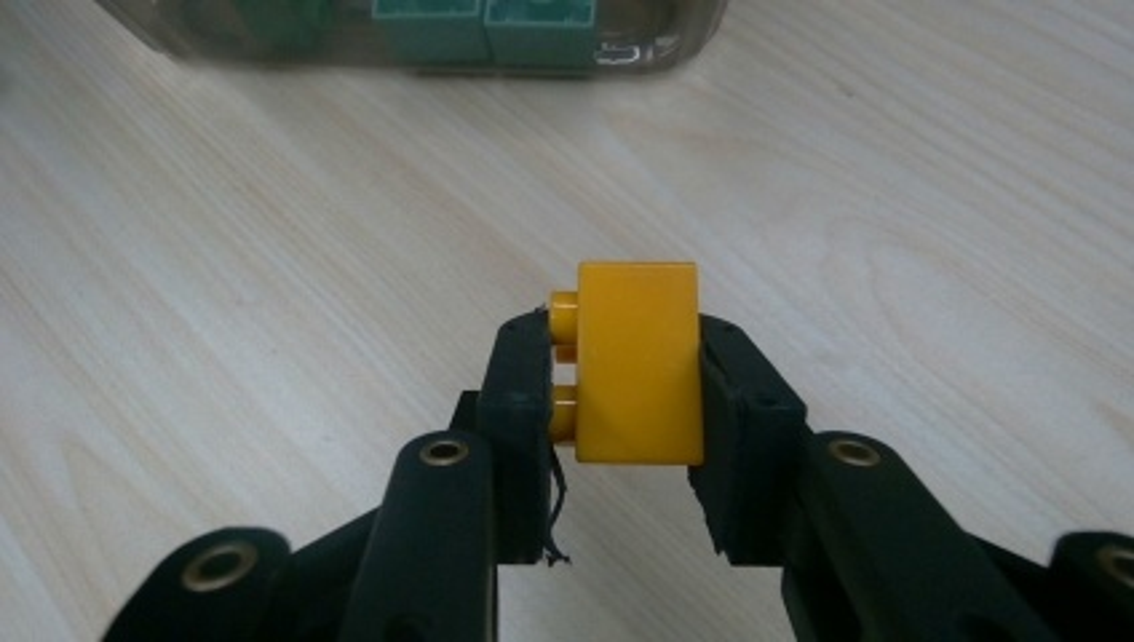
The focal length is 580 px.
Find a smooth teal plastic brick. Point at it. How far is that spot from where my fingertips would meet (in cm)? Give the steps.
Where the fingertips would meet: pixel (611, 354), depth: about 11.2 cm
Smooth teal plastic brick: pixel (541, 33), depth: about 17.0 cm
Ahead = object depth - fingertip depth = 17.0 - 11.2 = 5.8 cm
Right of the fingertips: about -1.6 cm
Down from the fingertips: about -9.1 cm
Straight-line distance = sqrt(ahead^2 + right^2 + down^2) = sqrt(5.8^2 + (-1.6)^2 + (-9.1)^2) = 10.9 cm
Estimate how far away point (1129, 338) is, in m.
0.157
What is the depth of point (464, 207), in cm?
17.8
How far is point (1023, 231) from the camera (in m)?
0.168
